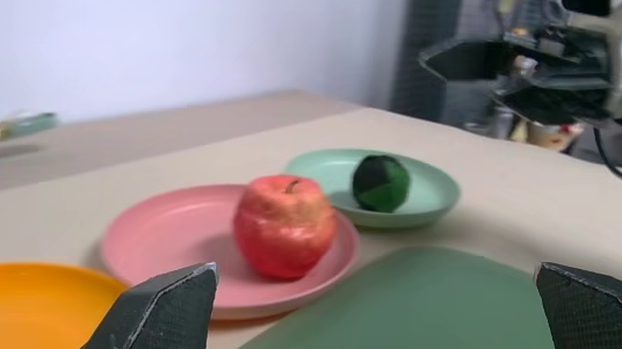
The apple has a width of 74 mm.
Looking through the camera, the apple is about 318 mm away.
Seen from the camera, the green-and-black fruit lies at a depth of 436 mm.
distance from the apple seen at (284, 225) to the green-and-black fruit seen at (380, 184) is roughly 147 mm
